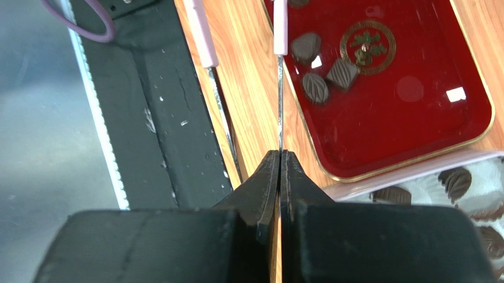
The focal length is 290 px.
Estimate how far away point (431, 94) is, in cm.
27.9
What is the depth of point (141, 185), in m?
0.310
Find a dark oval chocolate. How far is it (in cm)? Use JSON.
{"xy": [494, 241], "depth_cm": 25.3}
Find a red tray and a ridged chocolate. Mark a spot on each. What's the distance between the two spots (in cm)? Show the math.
Red tray: pixel (413, 111), depth ≈ 28.0 cm
Ridged chocolate: pixel (454, 177), depth ≈ 25.4 cm
Offset in the image plane ≈ 6.6 cm
Depth offset = 28.0 - 25.4 = 2.6 cm
Distance = sqrt(offset in the image plane^2 + depth offset^2) = sqrt(6.6^2 + 2.6^2) = 7.1 cm
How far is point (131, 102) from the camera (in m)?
0.314
